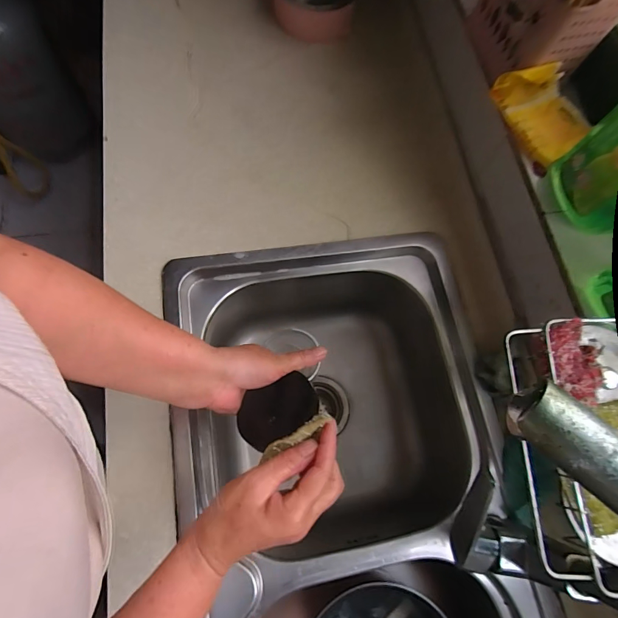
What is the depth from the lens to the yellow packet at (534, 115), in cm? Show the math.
Edge pixels: (508, 72), (557, 159)
Real size parallel to the image plane ≈ 12.0 cm
Size in pixels = √((557 − 508)² + (159 − 72)²) = 100 px
Focal length ≈ 390 px
Depth = focal length × real size / size in pixels = 390 × 12.0 / 100 = 46.8 cm
